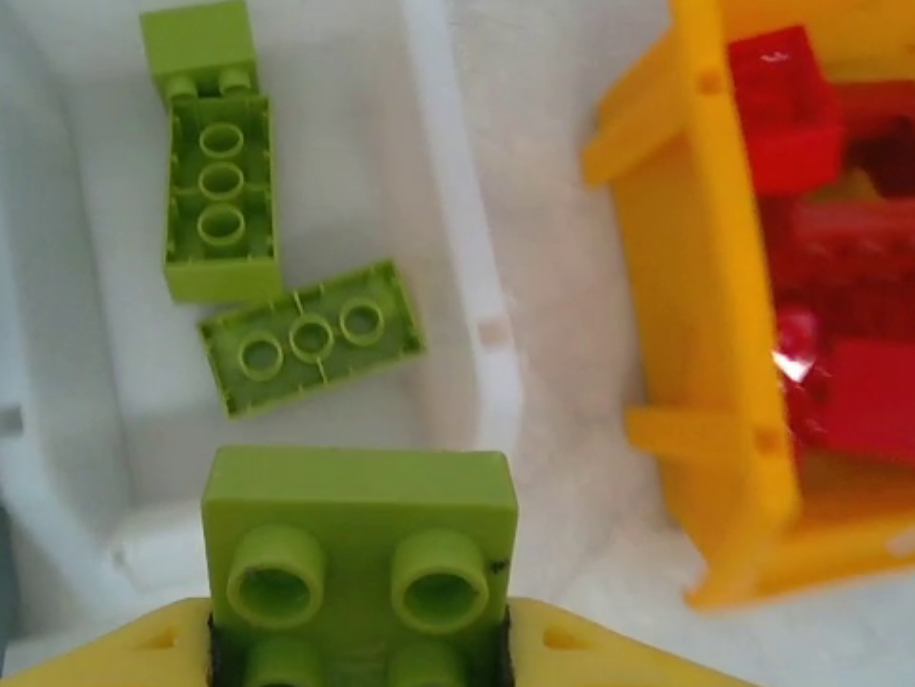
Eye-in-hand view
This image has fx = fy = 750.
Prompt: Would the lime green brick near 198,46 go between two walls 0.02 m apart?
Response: No.

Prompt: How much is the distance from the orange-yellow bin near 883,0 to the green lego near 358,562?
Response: 22.7 cm.

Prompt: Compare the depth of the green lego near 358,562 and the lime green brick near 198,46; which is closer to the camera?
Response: The green lego.

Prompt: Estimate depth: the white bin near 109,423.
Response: 22.4 cm.

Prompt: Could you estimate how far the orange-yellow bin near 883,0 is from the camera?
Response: 20.4 cm.

